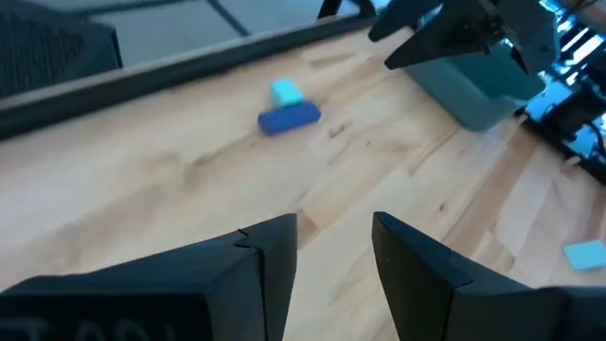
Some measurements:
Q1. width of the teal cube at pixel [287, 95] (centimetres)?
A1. For the teal cube at pixel [287, 95], the width is 3.4 cm.

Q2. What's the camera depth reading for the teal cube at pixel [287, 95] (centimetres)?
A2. Relative to the camera, the teal cube at pixel [287, 95] sits at a depth of 36.8 cm.

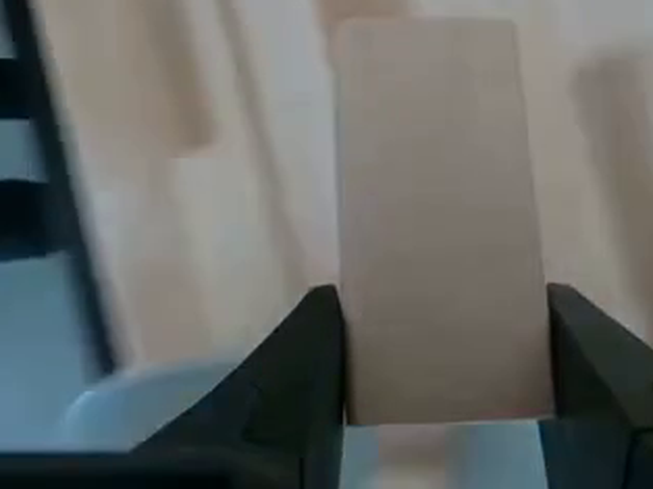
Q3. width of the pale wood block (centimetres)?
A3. For the pale wood block, the width is 2.9 cm.

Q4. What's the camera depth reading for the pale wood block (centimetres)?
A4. Relative to the camera, the pale wood block sits at a depth of 9.7 cm.

